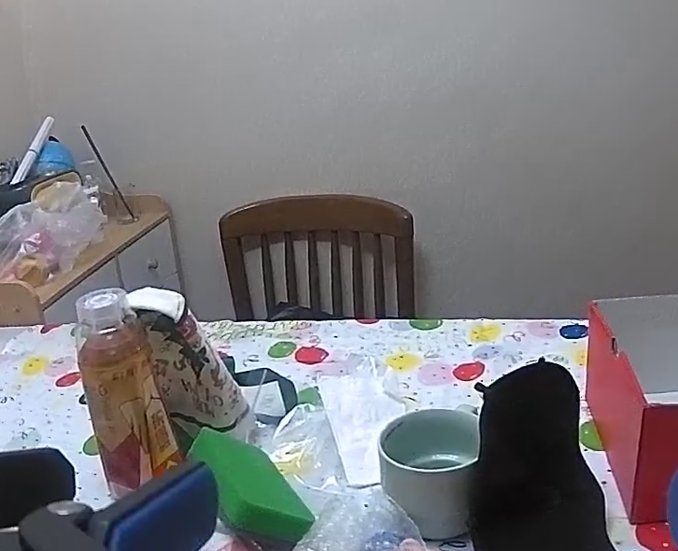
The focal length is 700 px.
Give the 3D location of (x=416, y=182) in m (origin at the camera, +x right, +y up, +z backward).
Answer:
(0.159, 0.195, -1.448)

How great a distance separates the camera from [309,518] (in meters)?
0.486

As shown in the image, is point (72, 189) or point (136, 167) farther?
point (136, 167)

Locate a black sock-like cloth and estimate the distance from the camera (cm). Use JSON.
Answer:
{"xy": [539, 490], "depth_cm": 46.4}

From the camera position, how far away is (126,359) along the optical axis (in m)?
0.526

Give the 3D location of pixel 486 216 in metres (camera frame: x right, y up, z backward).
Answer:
(0.309, 0.127, -1.448)

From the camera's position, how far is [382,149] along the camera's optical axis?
1.438 meters

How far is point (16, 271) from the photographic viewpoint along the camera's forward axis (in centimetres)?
107.1

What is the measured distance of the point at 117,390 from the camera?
20.57 inches

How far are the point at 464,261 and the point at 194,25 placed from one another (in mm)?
780

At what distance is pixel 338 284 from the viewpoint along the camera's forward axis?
4.940ft

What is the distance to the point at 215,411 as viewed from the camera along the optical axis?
0.611 meters

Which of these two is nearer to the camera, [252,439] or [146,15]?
[252,439]

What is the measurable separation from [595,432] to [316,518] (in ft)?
0.849

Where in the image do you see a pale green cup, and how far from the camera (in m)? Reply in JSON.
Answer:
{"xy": [430, 473], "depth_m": 0.445}

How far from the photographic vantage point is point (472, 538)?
470 millimetres

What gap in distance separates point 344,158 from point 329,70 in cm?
18.8

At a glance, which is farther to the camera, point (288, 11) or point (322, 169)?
point (322, 169)

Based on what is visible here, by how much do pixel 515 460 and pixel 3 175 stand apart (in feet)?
4.094
